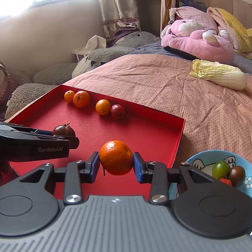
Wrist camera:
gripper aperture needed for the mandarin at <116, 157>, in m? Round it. 0.03 metres.
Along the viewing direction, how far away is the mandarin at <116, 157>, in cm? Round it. 12 centimetres.
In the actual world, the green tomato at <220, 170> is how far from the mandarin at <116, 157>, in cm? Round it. 18 centimetres.
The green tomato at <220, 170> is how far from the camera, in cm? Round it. 18 centimetres.
